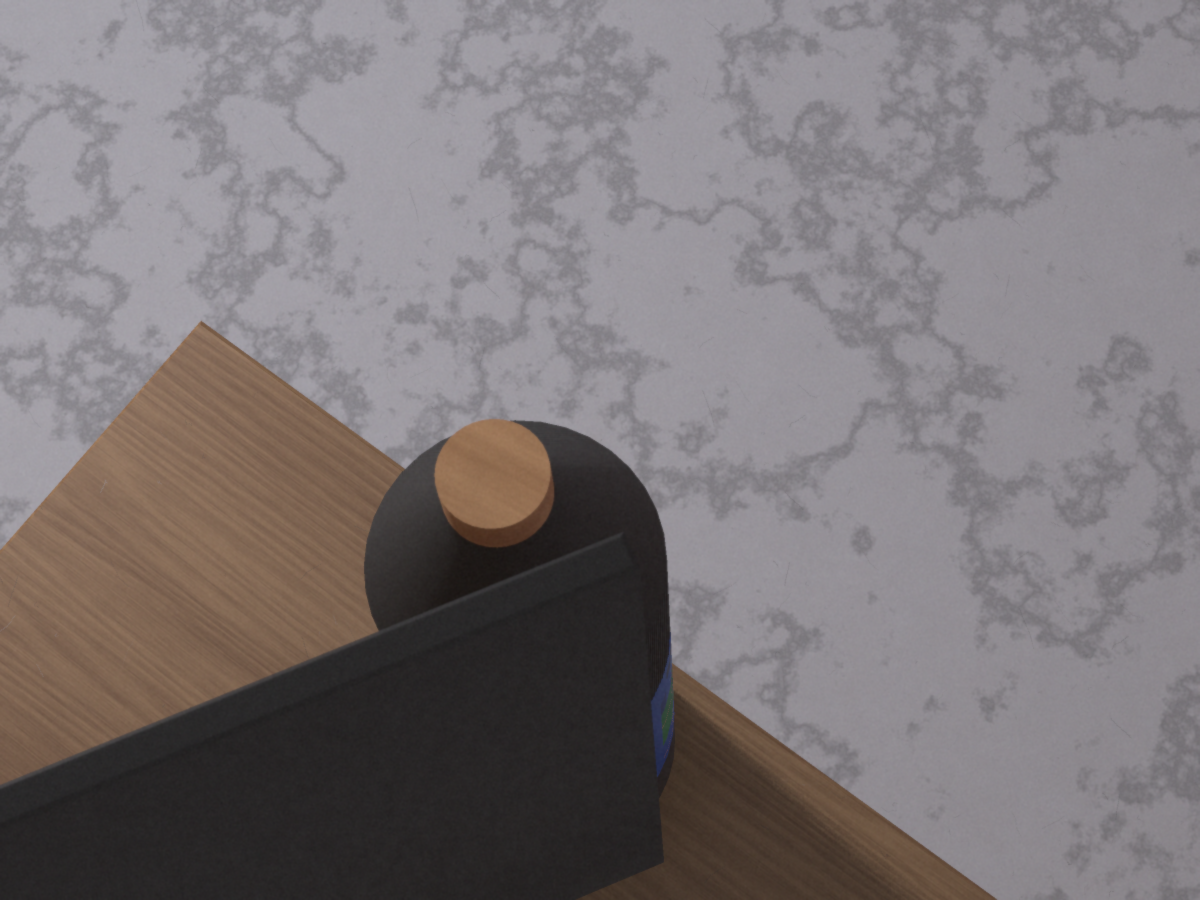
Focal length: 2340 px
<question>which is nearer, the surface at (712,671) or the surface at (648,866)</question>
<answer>the surface at (648,866)</answer>
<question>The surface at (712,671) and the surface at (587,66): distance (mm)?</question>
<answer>approx. 539 millimeters</answer>
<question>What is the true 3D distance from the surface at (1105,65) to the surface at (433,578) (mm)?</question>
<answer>approx. 1459 millimeters</answer>
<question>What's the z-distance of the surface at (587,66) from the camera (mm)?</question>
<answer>approx. 1991 millimeters</answer>
